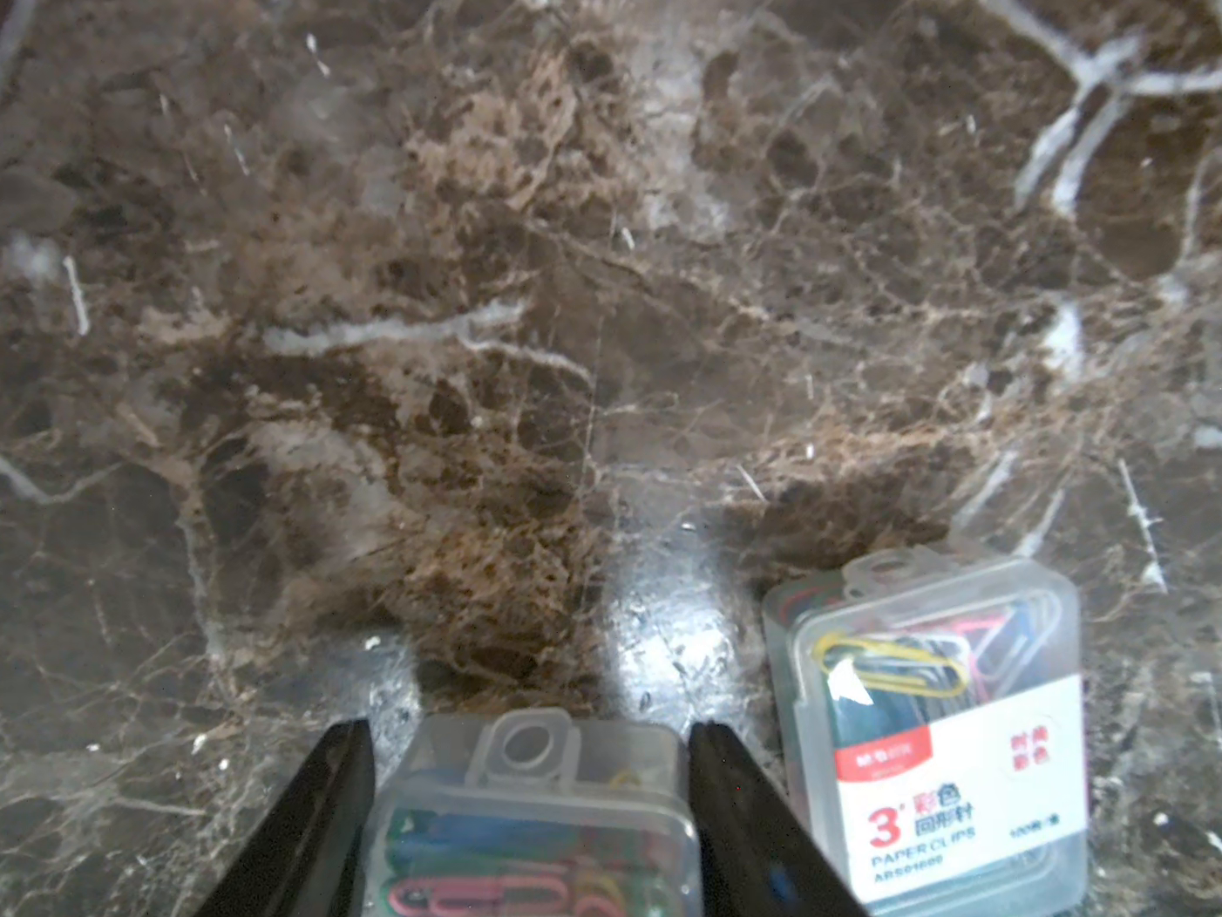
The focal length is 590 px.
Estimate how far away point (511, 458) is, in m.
0.115
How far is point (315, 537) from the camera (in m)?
0.114
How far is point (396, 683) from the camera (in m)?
0.121
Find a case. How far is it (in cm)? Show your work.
Pixel: (530, 832)
Edges: (366, 825), (694, 825)
Size in the image = 694 − 366 = 328 px
Actual size ≈ 4.8 cm
Distance = focal length × actual size / size in the image = 590 × 4.8 / 328 = 8.6 cm
